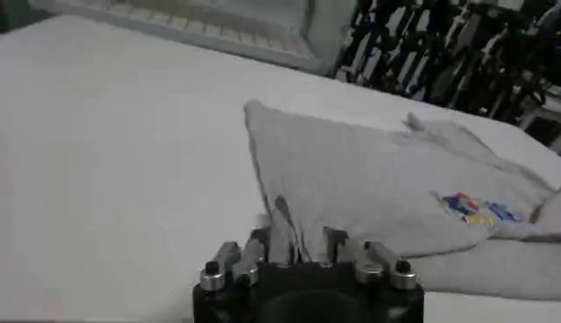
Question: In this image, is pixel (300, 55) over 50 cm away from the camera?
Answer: yes

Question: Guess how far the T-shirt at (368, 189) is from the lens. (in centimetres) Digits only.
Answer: 38.0

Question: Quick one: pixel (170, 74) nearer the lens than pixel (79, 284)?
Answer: no

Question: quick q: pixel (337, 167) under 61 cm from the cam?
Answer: yes

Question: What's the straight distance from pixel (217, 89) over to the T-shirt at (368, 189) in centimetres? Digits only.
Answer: 30.3

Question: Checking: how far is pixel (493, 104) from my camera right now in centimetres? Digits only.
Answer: 144.2

